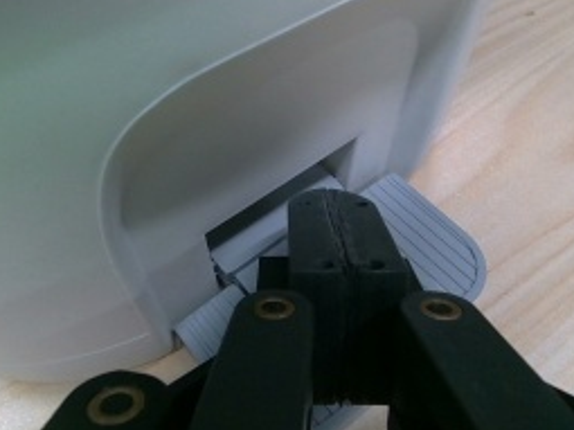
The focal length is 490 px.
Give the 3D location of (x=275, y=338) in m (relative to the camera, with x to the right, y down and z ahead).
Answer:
(-0.001, 0.016, 0.063)

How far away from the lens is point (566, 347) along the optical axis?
0.113 m

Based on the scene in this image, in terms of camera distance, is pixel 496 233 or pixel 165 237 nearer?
pixel 165 237

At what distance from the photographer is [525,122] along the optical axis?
15.6 cm

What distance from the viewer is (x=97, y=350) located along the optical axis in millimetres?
90

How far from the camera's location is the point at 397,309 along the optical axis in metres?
0.075

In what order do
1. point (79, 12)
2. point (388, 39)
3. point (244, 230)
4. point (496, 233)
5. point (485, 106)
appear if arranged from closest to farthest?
point (79, 12), point (388, 39), point (244, 230), point (496, 233), point (485, 106)

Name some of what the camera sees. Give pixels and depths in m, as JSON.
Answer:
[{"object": "grey pedal", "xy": [422, 242], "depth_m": 0.117}]

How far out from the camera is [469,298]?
0.354ft

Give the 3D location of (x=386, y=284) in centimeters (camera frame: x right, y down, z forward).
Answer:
(1.6, 1.1, 7.7)

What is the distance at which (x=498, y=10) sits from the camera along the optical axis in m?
0.194

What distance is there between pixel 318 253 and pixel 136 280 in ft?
0.101

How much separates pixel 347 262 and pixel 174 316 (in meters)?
0.040

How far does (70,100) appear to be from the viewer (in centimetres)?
4.6

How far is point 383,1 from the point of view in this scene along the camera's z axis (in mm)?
69

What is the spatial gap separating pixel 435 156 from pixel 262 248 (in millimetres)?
72

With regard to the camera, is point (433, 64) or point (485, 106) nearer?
point (433, 64)
